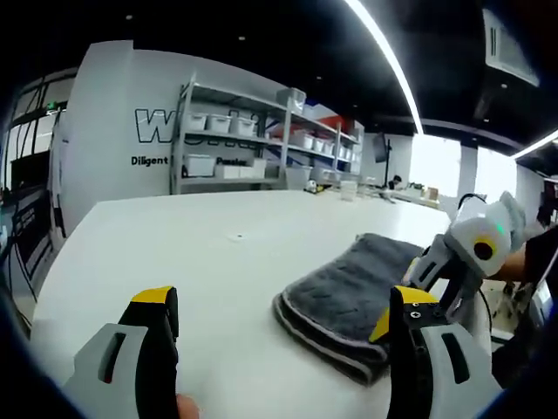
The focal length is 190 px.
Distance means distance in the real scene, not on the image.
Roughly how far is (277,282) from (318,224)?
361 millimetres

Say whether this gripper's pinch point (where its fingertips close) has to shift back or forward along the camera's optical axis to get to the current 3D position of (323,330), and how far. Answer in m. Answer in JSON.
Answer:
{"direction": "forward", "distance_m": 0.042}

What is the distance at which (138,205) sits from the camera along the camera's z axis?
58.2 centimetres

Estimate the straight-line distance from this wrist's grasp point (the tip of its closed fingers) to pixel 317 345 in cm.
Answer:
10.2

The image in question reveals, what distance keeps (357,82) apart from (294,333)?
3.940m

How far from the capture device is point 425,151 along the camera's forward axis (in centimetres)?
431.5

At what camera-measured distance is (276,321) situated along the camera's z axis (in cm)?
19.5

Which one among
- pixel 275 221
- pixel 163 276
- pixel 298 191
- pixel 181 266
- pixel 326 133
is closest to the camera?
pixel 163 276

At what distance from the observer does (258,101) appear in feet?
7.243

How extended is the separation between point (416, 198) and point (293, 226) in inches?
114.23

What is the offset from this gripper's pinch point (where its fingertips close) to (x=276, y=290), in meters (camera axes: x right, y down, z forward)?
(-0.006, 0.070, 0.134)

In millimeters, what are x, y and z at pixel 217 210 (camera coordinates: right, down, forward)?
(-241, 5, 653)

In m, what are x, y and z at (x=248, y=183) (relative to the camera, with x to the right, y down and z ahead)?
(-0.571, -0.422, 2.987)

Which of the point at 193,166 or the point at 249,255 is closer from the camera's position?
the point at 249,255

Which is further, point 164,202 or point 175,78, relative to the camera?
point 175,78

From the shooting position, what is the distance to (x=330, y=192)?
1.559 metres

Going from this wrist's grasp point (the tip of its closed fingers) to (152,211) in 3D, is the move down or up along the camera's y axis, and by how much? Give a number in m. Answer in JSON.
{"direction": "up", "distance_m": 0.043}

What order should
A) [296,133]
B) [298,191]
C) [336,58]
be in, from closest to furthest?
[298,191] → [336,58] → [296,133]

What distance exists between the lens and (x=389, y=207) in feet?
3.792

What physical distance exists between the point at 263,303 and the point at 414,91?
4.382 meters

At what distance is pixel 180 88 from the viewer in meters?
1.854

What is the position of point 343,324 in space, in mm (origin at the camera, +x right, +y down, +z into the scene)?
(69, 131, 174)

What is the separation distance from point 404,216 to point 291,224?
2.487 ft

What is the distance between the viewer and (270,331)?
17.8 centimetres

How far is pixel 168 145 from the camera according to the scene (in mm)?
2007

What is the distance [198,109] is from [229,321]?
276.0 centimetres

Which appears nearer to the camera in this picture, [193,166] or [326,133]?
[193,166]
